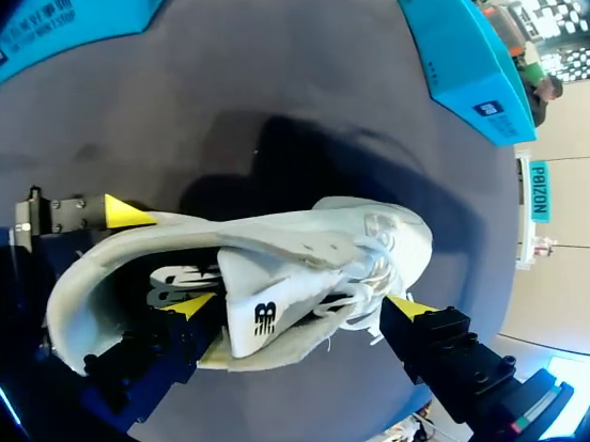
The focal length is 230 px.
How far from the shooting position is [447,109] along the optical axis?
0.971 ft

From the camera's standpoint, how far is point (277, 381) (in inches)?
7.69

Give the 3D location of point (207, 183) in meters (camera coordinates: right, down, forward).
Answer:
(-0.070, -0.030, 0.170)

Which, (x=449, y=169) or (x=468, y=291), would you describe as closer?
(x=449, y=169)

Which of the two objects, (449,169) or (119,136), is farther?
(449,169)

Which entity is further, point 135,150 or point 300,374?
point 300,374

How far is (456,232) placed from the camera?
304mm

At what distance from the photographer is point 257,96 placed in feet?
0.59

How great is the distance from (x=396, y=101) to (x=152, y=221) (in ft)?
0.98

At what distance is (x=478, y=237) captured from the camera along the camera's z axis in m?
0.34

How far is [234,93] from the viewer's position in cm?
17.4

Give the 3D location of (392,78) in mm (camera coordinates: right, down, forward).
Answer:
(134, -197, 244)

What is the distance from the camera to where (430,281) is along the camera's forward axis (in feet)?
0.91

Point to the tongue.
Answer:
(255, 312)

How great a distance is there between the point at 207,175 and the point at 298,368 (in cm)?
21.2

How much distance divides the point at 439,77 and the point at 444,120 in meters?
0.07

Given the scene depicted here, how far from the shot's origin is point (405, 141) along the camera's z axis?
249 mm

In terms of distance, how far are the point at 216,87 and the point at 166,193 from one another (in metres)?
0.10
